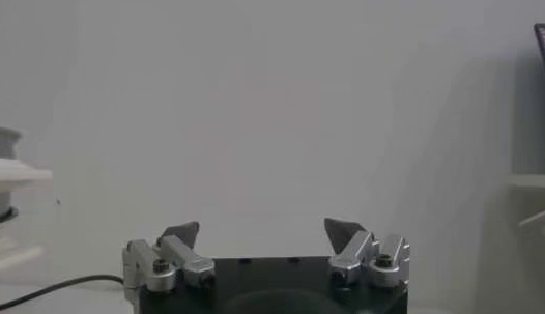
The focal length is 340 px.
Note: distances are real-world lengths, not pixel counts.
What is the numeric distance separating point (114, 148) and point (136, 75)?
12.4 centimetres

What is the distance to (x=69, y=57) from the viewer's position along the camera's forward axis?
1.747ft

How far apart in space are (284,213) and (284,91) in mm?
202

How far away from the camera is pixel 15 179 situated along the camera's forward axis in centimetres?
23.0

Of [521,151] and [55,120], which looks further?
[521,151]

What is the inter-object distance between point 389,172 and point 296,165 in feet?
0.521

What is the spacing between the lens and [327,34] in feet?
1.908

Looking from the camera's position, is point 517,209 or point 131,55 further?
point 517,209

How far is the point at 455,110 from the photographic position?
1.995 feet

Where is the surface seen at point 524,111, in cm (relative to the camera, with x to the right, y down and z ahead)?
(44.5, -8.1, 62.4)

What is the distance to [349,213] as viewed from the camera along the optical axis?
1.913 ft

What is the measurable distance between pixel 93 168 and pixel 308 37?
411 mm

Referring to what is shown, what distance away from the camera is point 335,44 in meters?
0.583

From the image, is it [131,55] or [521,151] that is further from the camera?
[521,151]

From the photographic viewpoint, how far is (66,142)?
1.743 feet

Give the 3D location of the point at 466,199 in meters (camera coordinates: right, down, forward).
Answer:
(0.335, 0.073, 0.609)

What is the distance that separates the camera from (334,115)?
58.2 cm

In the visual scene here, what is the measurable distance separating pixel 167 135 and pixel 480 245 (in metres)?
0.564

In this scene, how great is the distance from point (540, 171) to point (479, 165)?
114 mm

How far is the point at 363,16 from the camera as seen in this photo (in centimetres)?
59.0

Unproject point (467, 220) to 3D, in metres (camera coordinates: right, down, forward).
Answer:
(0.336, 0.109, 0.608)
